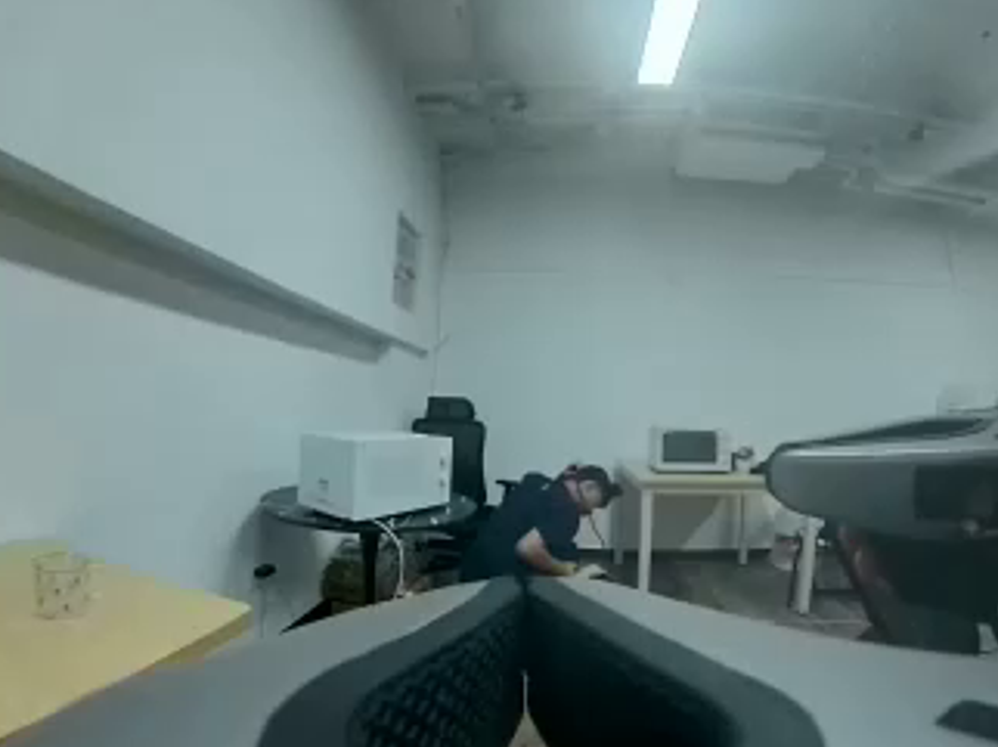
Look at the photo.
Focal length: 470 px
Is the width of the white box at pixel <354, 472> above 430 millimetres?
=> No.
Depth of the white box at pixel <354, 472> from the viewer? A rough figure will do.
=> 132 centimetres.
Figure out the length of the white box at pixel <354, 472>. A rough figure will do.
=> 51 centimetres.
